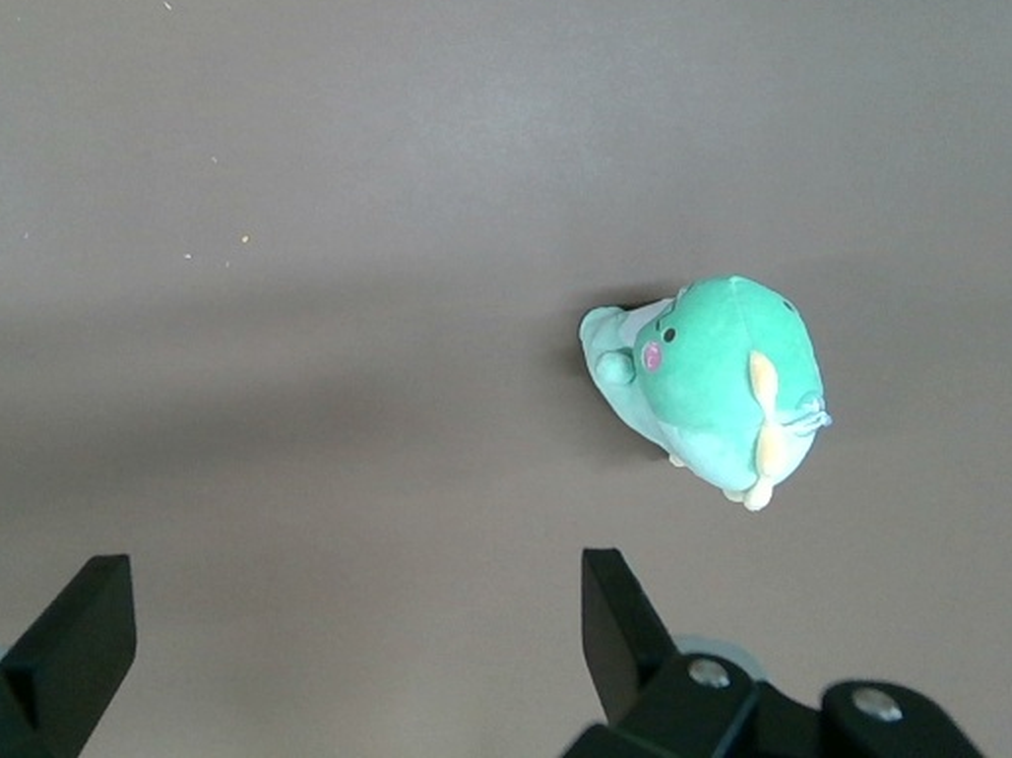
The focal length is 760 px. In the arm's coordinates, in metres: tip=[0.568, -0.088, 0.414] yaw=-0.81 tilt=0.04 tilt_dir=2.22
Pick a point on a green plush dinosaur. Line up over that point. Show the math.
Green plush dinosaur: at (717, 384)
Where the gripper would land: (409, 306)
Offset right in the picture ≈ 0.166 m
Offset up in the picture ≈ -0.019 m
Picture right, in the arm's axes = (cos(yaw), sin(yaw)) = (cos(-0.81), sin(-0.81)) = (0.689, -0.724)
Picture up, in the arm's axes = (-sin(yaw), cos(yaw)) = (0.724, 0.689)
Move = offset right × picture right + offset up × picture up = 0.166 × (0.689, -0.724) + (-0.019) × (0.724, 0.689) = (0.101, -0.133) m
Target = tip + move = (0.568, -0.088) + (0.101, -0.133) = (0.669, -0.221) m
Distance to move = √(0.101² + (-0.133)²) = 0.167 m
Already lined up (within 0.02 m)? 0.167 ≥ 0.02, so no
